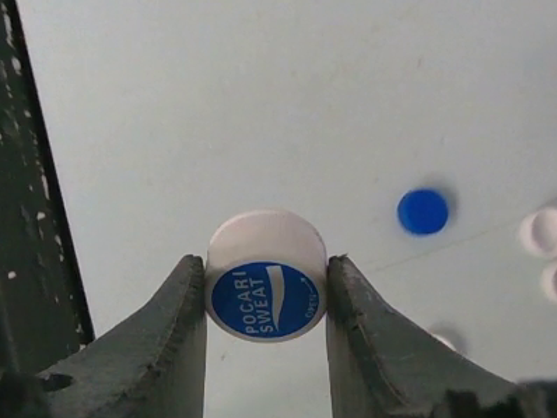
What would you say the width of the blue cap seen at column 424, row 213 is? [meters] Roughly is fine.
roughly 0.03m
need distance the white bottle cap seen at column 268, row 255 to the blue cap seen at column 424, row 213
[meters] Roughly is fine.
roughly 0.27m
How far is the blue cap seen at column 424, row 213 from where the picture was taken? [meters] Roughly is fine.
roughly 0.38m
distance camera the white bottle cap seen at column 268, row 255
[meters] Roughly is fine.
roughly 0.13m
